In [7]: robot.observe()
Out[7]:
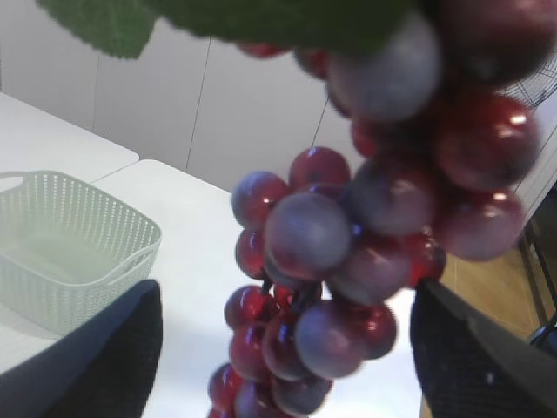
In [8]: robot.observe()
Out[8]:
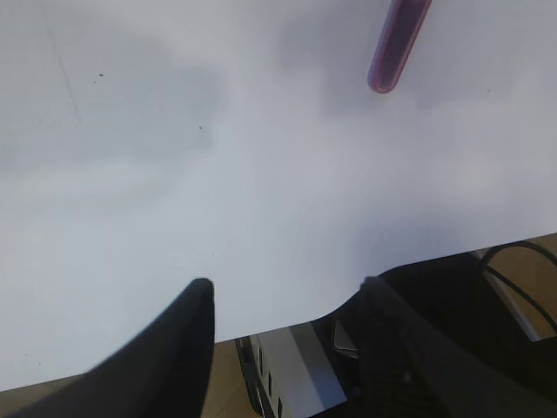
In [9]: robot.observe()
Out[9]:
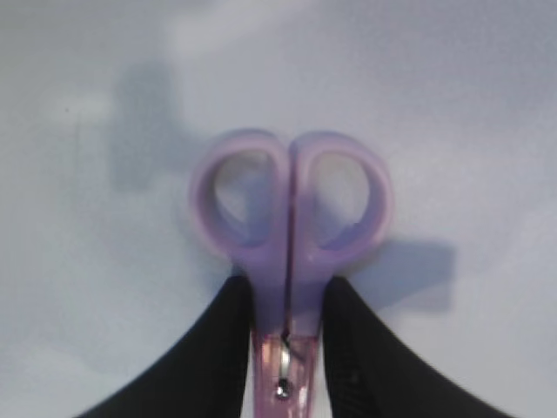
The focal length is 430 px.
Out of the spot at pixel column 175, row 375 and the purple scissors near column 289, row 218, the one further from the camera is the purple scissors near column 289, row 218.
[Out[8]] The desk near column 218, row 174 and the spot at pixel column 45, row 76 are 4 inches apart.
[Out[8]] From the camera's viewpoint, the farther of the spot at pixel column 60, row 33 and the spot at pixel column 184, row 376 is the spot at pixel column 60, row 33.
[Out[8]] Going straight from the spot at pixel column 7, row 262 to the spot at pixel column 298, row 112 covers 7 inches.
